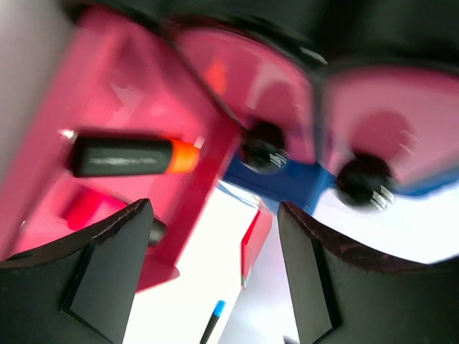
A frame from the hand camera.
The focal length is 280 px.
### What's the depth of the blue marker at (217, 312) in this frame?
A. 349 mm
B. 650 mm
B.

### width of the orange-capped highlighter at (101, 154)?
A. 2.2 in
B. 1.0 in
B.

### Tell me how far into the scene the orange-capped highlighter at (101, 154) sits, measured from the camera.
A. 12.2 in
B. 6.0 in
B.

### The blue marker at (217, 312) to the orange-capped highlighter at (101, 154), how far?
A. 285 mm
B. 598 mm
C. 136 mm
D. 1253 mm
B.

